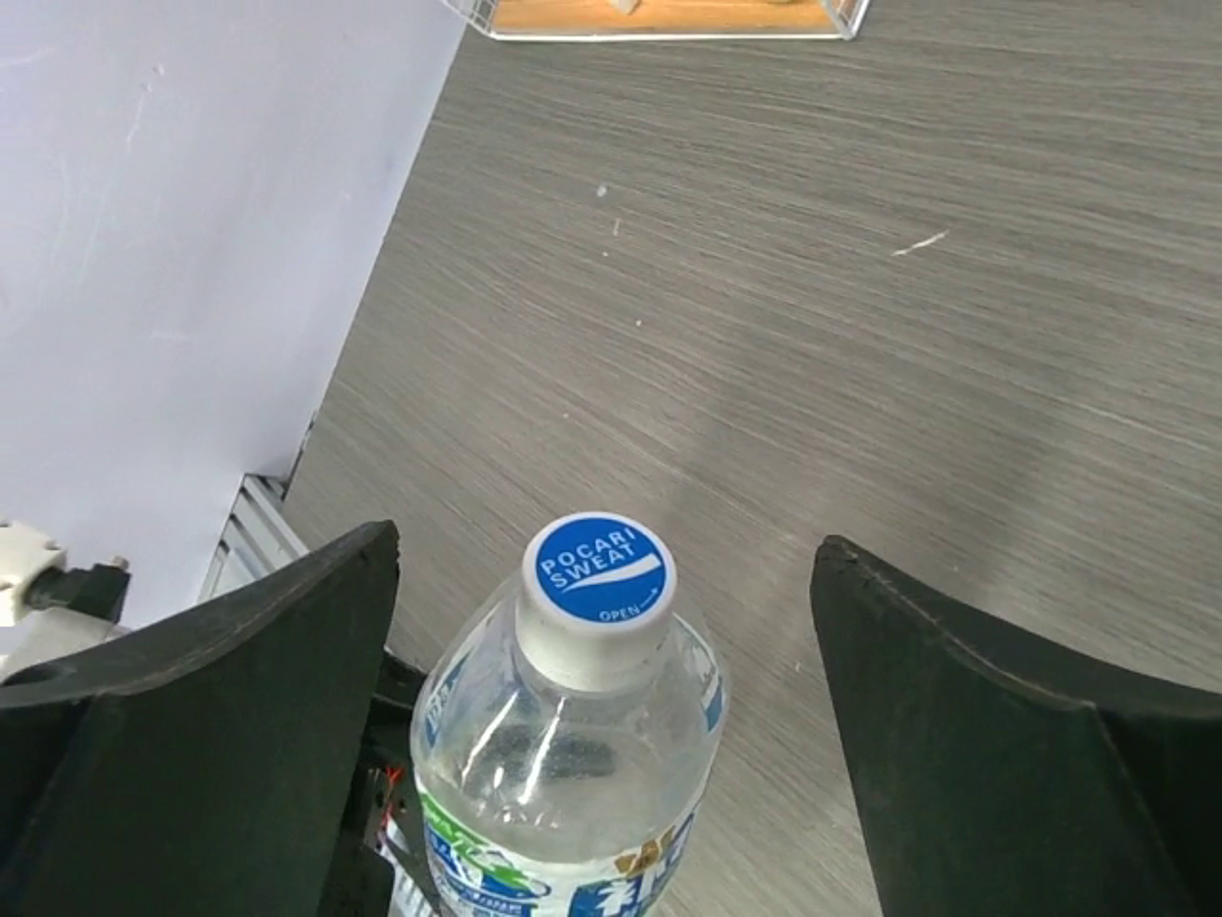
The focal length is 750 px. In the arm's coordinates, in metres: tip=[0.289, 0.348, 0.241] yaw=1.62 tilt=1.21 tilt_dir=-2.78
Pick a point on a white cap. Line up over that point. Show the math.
White cap: pixel (598, 583)
Spot straight below the gripper: (599, 548)
Gap right in the image ≈ 0.007 m
Gap up in the image ≈ -0.007 m
Image right, in the arm's axes = (cos(yaw), sin(yaw)) = (cos(1.62), sin(1.62)) = (-0.049, 0.999)
Image up, in the arm's axes = (-sin(yaw), cos(yaw)) = (-0.999, -0.049)
Move = gap right × image right + gap up × image up = 0.007 × (-0.049, 0.999) + (-0.007) × (-0.999, -0.049) = (0.007, 0.007) m
Target = tip + move = (0.289, 0.348) + (0.007, 0.007) = (0.296, 0.355) m
Length of the move = √(0.007² + 0.007²) = 0.010 m
Lined up to begin with (within 0.02 m)? 0.010 < 0.02, so yes
